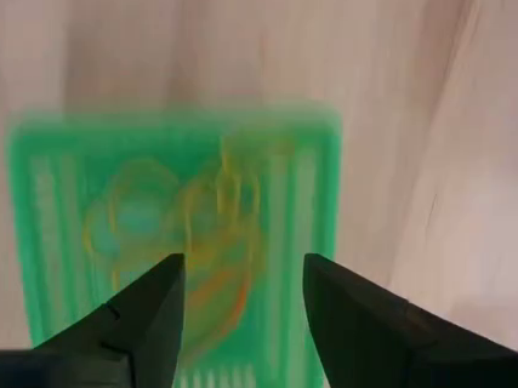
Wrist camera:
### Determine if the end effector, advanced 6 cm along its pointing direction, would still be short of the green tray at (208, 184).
yes

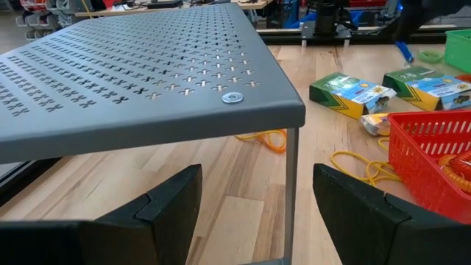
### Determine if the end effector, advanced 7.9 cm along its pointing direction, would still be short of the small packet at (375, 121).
yes

